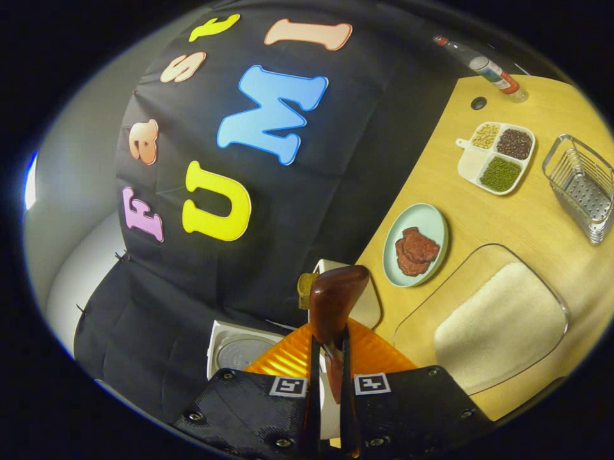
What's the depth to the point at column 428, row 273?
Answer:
34.0 cm
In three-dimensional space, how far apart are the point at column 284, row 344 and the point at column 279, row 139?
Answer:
62.6 cm
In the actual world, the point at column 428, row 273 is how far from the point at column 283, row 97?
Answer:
66.0 cm
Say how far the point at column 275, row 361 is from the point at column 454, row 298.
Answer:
34.1 cm
